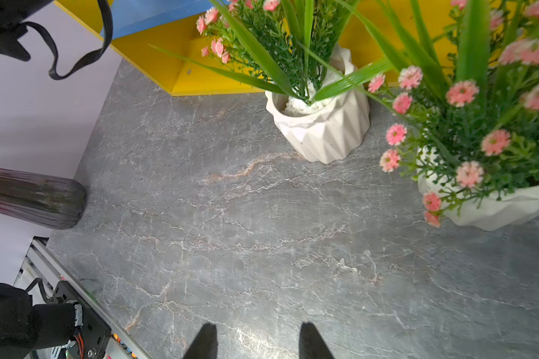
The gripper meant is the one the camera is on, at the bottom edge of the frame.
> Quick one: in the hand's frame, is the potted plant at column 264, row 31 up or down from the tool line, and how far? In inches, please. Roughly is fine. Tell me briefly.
The gripper should go 4 inches up.
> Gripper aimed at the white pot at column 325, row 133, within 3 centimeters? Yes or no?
No.
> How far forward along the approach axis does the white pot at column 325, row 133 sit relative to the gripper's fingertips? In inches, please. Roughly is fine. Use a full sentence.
The forward offset of the white pot at column 325, row 133 from the gripper's fingertips along the tool axis is 7 inches.
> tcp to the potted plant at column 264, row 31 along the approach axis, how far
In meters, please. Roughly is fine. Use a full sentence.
The remaining forward travel before the fingers are even with the potted plant at column 264, row 31 is 0.13 meters.
